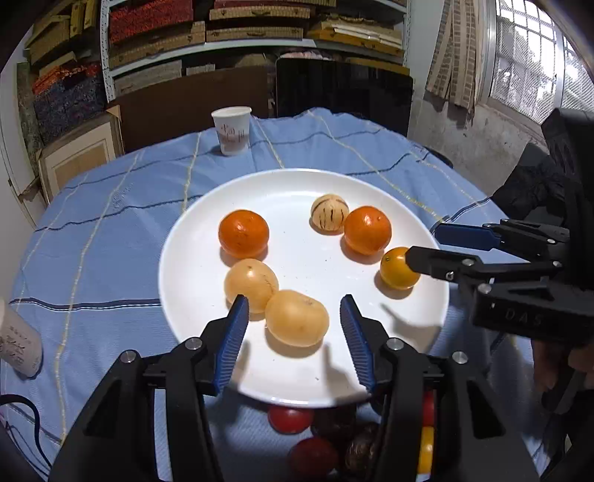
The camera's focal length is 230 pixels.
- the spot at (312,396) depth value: 107 millimeters
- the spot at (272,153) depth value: 392 millimeters
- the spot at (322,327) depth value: 134 millimeters
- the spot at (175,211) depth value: 272 millimeters
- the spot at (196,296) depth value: 168 millimeters
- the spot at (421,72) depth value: 1085 millimeters
